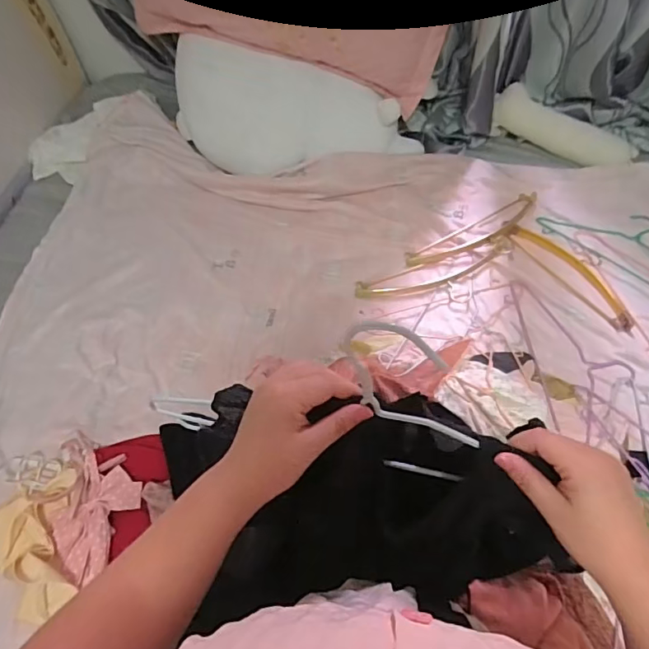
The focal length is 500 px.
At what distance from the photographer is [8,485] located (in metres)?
0.86

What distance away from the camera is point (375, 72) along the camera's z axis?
3.933 feet

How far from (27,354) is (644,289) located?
1296 millimetres

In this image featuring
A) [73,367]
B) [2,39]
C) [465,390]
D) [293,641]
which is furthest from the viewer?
[2,39]

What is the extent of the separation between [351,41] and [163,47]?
50.8 centimetres

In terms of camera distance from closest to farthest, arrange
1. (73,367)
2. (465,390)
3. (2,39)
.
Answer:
(465,390) → (73,367) → (2,39)

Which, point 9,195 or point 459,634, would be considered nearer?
point 459,634

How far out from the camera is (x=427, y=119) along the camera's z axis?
1.33m

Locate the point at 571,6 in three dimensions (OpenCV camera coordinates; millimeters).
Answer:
(569, -731, 1140)

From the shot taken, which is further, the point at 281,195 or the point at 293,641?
the point at 281,195

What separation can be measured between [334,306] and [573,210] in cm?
62.1

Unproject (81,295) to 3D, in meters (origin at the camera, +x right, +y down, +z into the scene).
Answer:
(-0.539, -0.065, 1.099)

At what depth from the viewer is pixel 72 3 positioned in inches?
52.91

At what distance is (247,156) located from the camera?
126.3 centimetres

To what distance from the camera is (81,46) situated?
1408 millimetres

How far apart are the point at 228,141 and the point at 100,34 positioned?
57.7cm

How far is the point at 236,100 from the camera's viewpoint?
47.64 inches

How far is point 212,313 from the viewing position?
3.574ft

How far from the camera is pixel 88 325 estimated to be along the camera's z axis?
1061 mm

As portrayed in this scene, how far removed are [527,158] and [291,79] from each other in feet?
2.09

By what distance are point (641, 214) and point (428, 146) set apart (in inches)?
21.16

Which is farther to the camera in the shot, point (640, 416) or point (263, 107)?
point (263, 107)

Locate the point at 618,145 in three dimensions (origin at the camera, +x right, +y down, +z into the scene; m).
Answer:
(0.716, -0.437, 1.210)
